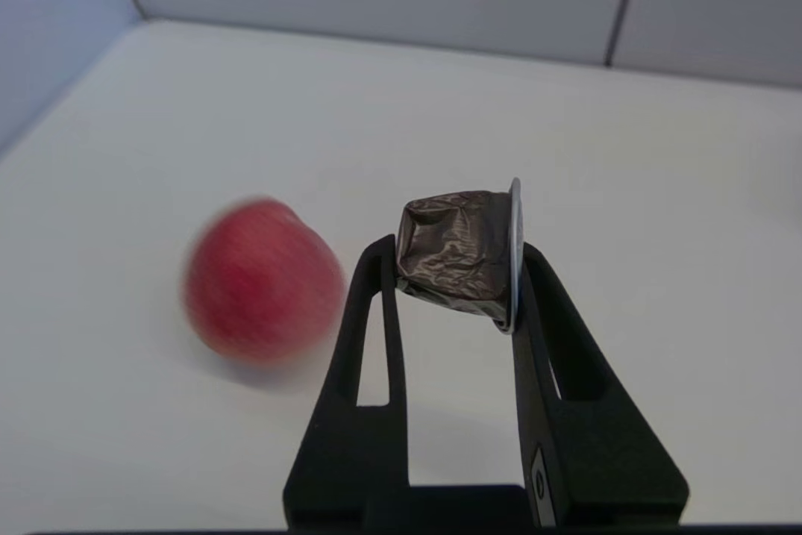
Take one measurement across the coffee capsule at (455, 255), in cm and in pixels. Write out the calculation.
Real size ≈ 2.9 cm
Edges: (396, 255), (522, 255)
Apparent size = 522 - 396 = 126 px
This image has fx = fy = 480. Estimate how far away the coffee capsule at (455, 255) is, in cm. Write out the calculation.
Distance from the camera = focal length × real size / apparent size = 480 × 2.9 / 126 = 11.0 cm
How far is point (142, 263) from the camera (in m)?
0.289
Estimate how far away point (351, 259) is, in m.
0.279
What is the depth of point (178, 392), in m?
0.243
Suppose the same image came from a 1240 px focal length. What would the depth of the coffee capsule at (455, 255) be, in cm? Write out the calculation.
Distance from the camera = focal length × real size / apparent size = 1240 × 2.9 / 126 = 28.5 cm
